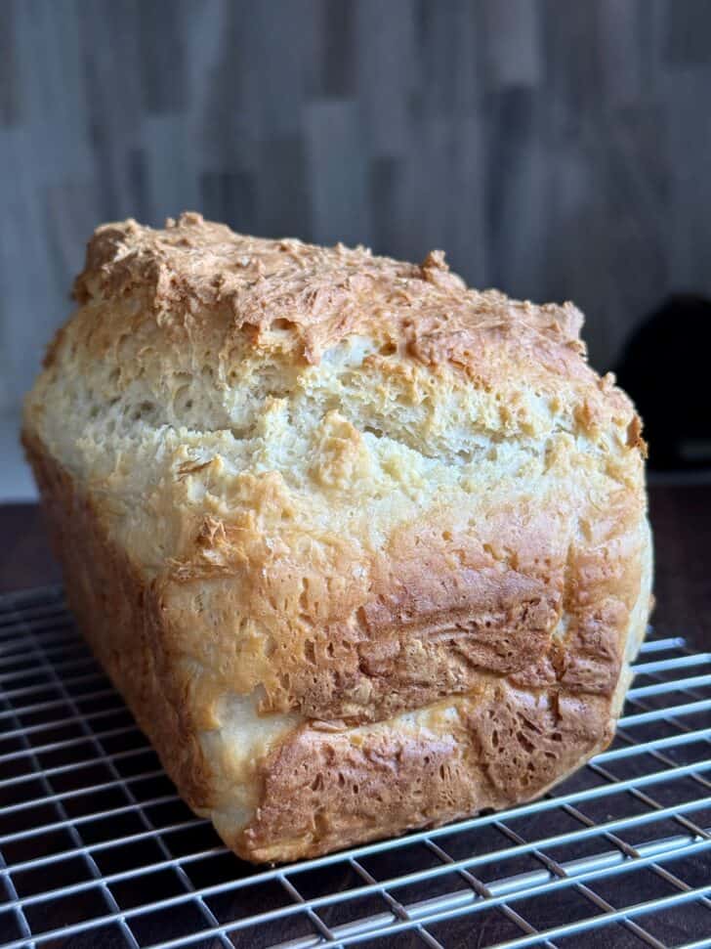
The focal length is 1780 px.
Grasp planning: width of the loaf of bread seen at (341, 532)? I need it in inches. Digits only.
5.6
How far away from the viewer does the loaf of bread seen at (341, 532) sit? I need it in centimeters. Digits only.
40.8
